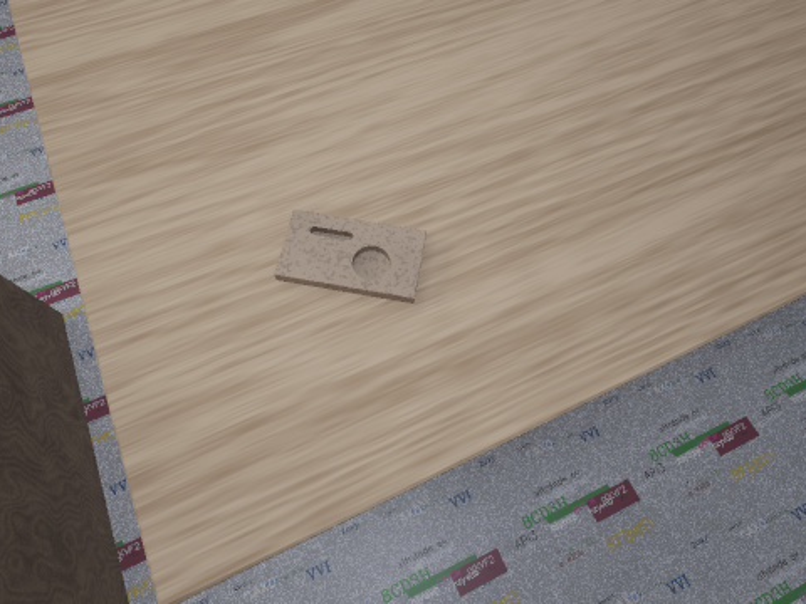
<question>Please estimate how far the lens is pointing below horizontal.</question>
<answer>~67°</answer>
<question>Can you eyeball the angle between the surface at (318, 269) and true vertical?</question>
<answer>~90°</answer>
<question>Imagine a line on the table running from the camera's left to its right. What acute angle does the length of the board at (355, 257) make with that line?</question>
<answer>~10°</answer>
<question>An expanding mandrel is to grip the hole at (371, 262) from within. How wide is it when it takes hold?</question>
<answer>~1.1 inches</answer>
